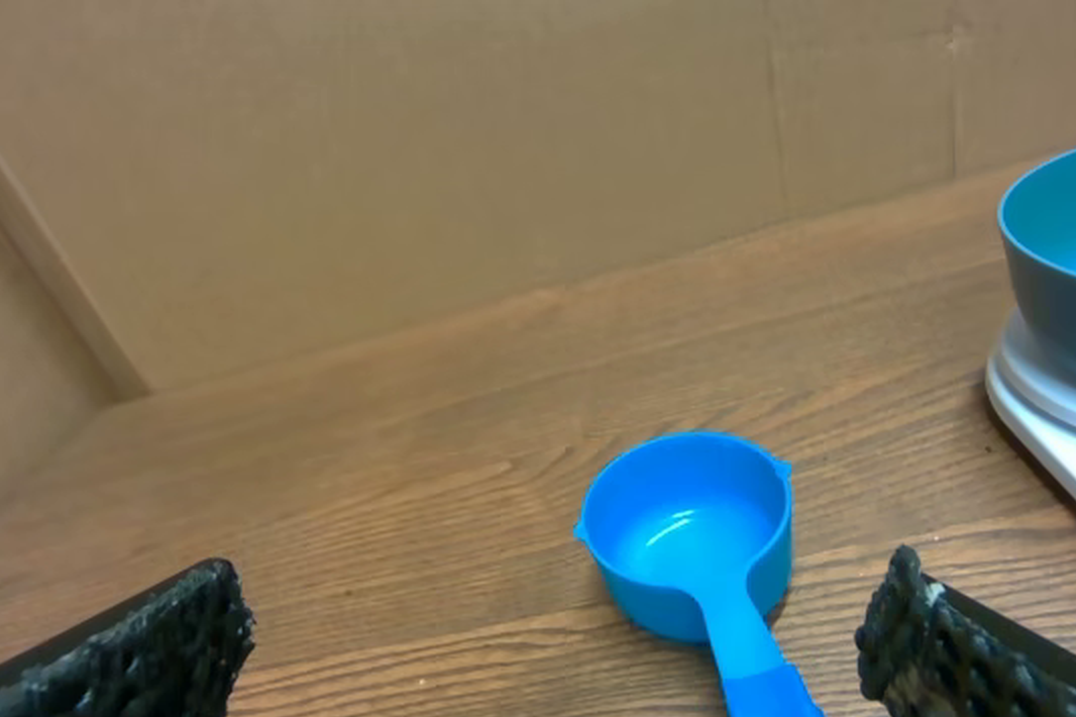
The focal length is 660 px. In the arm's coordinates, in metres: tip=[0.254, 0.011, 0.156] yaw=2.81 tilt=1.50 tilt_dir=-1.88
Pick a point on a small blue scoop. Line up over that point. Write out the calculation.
Small blue scoop: at (689, 503)
Going straight down, the gripper lands: below the picture
Gap right in the picture ≈ 0.020 m
Gap up in the picture ≈ 0.174 m
Picture right, in the arm's axes = (cos(yaw), sin(yaw)) = (cos(2.81), sin(2.81)) = (-0.946, 0.326)
Picture up, in the arm's axes = (-sin(yaw), cos(yaw)) = (-0.326, -0.946)
Move = gap right × picture right + gap up × picture up = 0.020 × (-0.946, 0.326) + 0.174 × (-0.326, -0.946) = (-0.076, -0.158) m
Goal = tip + move = (0.254, 0.011) + (-0.076, -0.158) = (0.178, -0.147) m
Distance to move = √((-0.076)² + (-0.158)²) = 0.175 m
Already lined up (within 0.02 m)? 0.175 ≥ 0.02, so no
